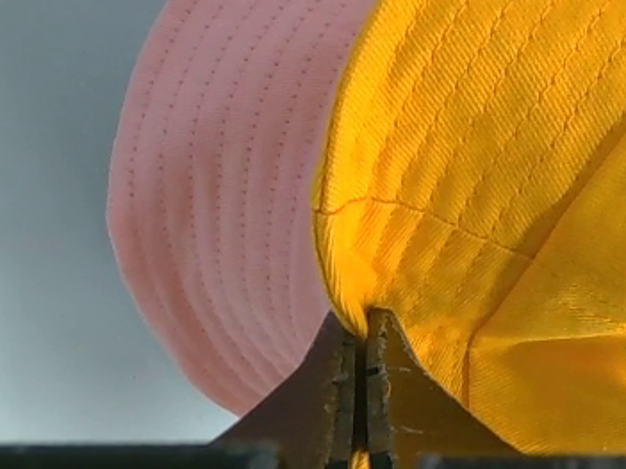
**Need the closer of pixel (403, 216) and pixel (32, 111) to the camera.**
pixel (403, 216)

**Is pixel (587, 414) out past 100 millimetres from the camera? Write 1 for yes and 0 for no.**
1

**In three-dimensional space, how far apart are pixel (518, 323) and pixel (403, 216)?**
36 millimetres

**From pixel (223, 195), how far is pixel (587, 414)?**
106 millimetres

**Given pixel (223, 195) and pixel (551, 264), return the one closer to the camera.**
pixel (551, 264)

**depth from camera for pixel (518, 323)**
149 millimetres

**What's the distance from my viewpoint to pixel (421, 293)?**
144 millimetres

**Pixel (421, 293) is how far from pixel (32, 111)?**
182 millimetres

